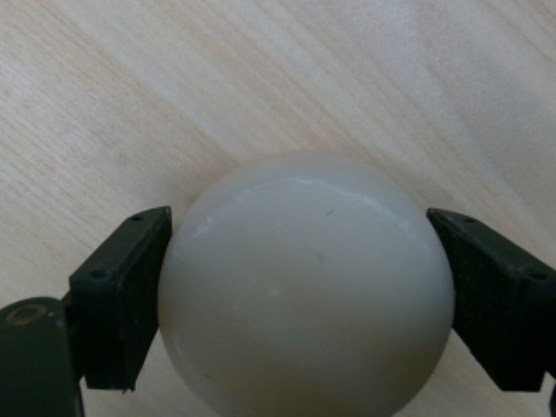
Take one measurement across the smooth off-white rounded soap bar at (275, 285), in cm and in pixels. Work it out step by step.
True size ≈ 6.2 cm
Edge pixels: (160, 285), (450, 285)
Size in pixels = 450 − 160 = 290 px
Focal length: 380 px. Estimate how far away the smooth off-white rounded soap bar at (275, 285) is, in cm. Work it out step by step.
Distance = focal length × true size ÷ size in pixels = 380 × 6.2 ÷ 290 = 8.1 cm
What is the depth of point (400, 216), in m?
0.08
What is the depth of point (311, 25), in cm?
10.1
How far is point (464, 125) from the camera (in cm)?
10.4
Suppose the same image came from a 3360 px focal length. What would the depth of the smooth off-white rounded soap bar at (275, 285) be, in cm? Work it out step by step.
Distance = focal length × true size ÷ size in pixels = 3360 × 6.2 ÷ 290 = 71.8 cm
